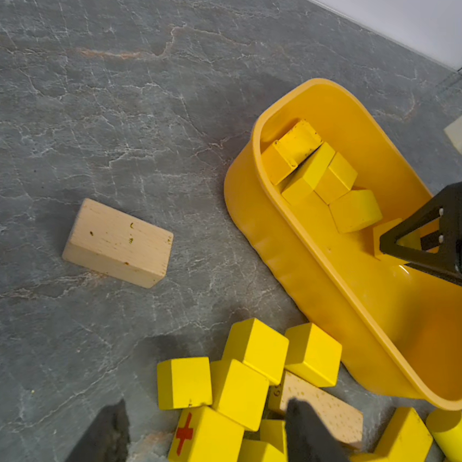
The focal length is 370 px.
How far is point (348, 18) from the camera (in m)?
0.548
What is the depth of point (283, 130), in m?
0.334
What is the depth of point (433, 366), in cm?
29.5
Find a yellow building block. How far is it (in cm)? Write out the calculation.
Position in the image: (205, 445)
Edge pixels: (175, 433), (238, 453)
Span in the image = sqrt((238 - 175)^2 + (453 - 433)^2) = 66 px
Actual span ≈ 3.7 cm
Distance from the camera = focal length * actual span / span in the image = 370 * 3.7 / 66 = 20.7 cm
